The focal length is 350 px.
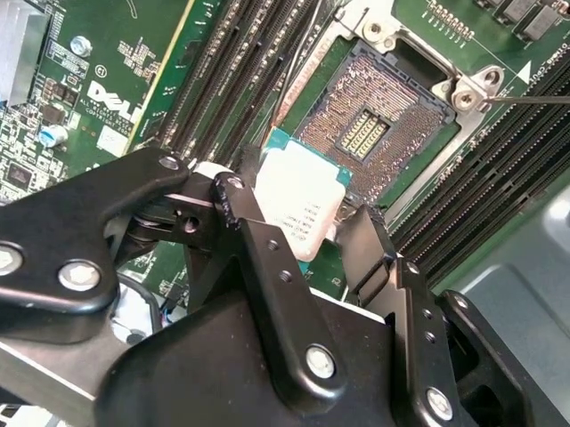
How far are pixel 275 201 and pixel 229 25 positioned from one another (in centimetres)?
7.1

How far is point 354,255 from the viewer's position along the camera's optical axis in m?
0.14

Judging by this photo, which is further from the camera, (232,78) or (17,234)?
(232,78)

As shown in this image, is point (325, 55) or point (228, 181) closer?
point (228, 181)

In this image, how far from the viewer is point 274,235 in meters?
0.09

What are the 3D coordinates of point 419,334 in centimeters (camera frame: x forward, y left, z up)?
(8.3, -3.2, -2.9)

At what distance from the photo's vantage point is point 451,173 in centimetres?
16.0

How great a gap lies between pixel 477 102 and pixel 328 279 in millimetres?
111

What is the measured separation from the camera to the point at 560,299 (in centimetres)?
13.7

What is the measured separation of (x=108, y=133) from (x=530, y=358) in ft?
0.67

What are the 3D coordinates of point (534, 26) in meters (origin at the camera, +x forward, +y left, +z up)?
(0.126, -0.091, 0.067)

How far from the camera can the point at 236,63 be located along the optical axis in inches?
5.66

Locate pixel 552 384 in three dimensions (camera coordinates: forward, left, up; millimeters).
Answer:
(124, -96, -62)

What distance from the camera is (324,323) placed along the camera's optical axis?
70mm

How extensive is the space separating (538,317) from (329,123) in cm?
11.6

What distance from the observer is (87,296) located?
57 mm

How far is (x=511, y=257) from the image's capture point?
0.17 m

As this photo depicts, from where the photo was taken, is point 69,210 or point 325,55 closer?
point 69,210

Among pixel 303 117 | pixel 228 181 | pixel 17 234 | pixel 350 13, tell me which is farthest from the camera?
pixel 303 117

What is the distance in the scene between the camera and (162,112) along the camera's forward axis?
0.14 meters

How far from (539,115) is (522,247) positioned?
0.06m

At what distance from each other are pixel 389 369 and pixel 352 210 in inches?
3.91

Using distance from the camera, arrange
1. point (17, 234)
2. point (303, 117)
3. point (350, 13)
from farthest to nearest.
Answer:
point (303, 117) → point (350, 13) → point (17, 234)
